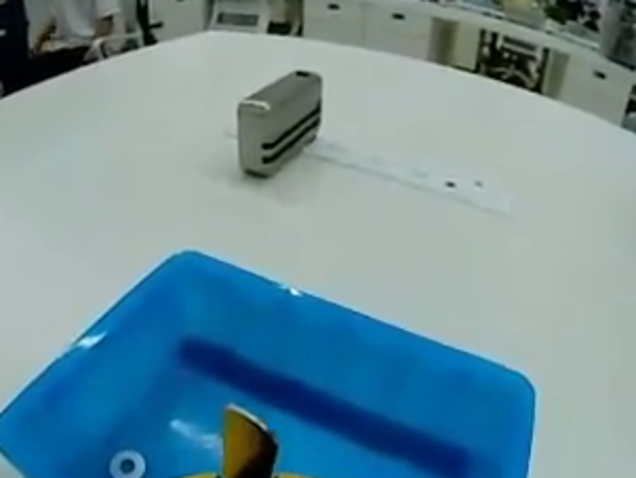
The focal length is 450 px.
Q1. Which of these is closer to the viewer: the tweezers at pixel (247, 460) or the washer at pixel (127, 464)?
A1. the tweezers

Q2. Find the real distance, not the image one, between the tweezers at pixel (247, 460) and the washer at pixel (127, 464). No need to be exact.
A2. 106 millimetres

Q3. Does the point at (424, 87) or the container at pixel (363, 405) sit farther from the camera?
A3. the point at (424, 87)

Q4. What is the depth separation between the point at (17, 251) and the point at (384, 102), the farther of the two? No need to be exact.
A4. 316 millimetres

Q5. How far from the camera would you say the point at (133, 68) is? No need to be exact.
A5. 673 millimetres

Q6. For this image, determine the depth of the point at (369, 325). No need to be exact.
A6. 175 millimetres

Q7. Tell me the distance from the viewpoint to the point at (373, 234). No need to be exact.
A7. 320 millimetres

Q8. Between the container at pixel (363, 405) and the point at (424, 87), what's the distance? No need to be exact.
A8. 595 millimetres

